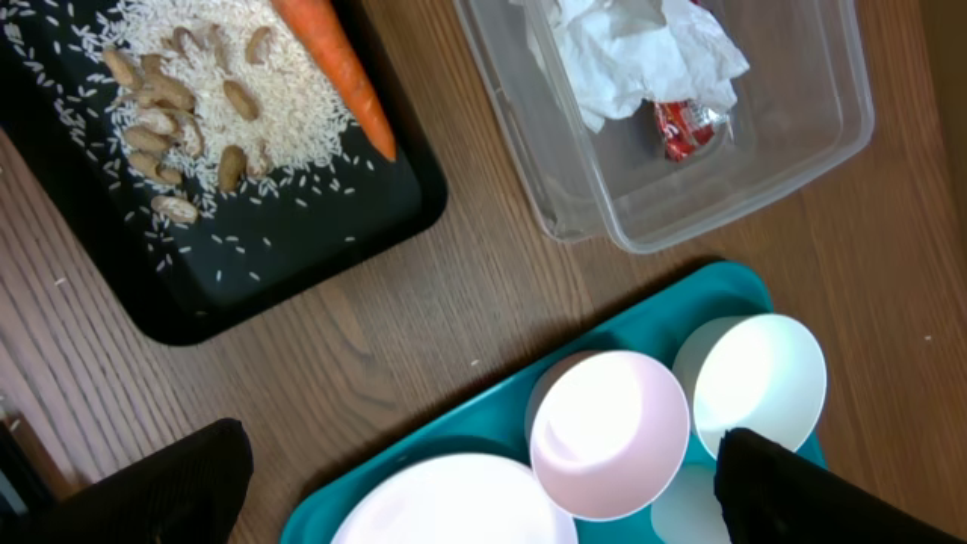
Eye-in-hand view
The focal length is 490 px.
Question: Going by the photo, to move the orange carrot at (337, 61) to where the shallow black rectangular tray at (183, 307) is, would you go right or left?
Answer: left

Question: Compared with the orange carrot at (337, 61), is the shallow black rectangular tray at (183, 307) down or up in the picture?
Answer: down

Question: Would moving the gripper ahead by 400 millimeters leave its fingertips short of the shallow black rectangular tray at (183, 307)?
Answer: no

